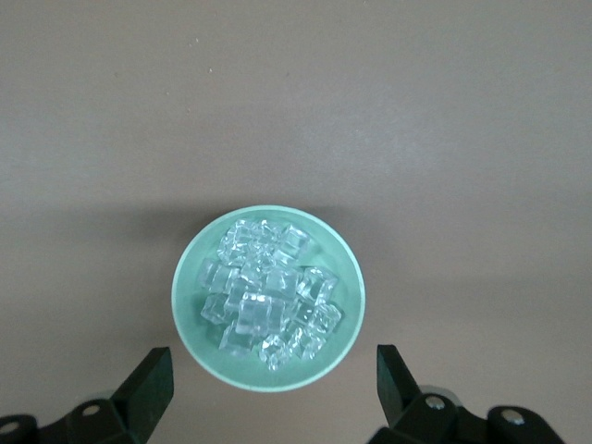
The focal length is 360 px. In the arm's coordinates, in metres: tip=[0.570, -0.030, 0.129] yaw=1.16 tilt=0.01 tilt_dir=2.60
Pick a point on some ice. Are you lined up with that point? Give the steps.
Ice: at (266, 301)
Spot straight below the gripper: (282, 285)
Gap right in the image ≈ -0.012 m
Gap up in the image ≈ -0.012 m
Image right, in the arm's axes = (cos(yaw), sin(yaw)) = (cos(1.16), sin(1.16)) = (0.399, 0.917)
Image up, in the arm's axes = (-sin(yaw), cos(yaw)) = (-0.917, 0.399)
Move = gap right · image right + gap up · image up = -0.012 · (0.399, 0.917) + (-0.012) · (-0.917, 0.399) = (0.006, -0.016) m
New position = tip + move = (0.570, -0.030) + (0.006, -0.016) = (0.576, -0.046) m
Distance to move = √(0.006² + (-0.016)²) = 0.017 m
Lined up (within 0.02 m)? 0.017 < 0.02, so yes
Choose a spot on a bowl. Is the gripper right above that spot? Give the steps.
Bowl: at (187, 278)
Spot straight below the gripper: (282, 285)
Gap right in the image ≈ -0.067 m
Gap up in the image ≈ 0.011 m
Image right, in the arm's axes = (cos(yaw), sin(yaw)) = (cos(1.16), sin(1.16)) = (0.399, 0.917)
Image up, in the arm's axes = (-sin(yaw), cos(yaw)) = (-0.917, 0.399)
Move = gap right · image right + gap up · image up = -0.067 · (0.399, 0.917) + 0.011 · (-0.917, 0.399) = (-0.037, -0.057) m
New position = tip + move = (0.570, -0.030) + (-0.037, -0.057) = (0.533, -0.087) m
Distance to move = √((-0.037)² + (-0.057)²) = 0.068 m
Lined up (within 0.02 m)? 0.068 ≥ 0.02, so no
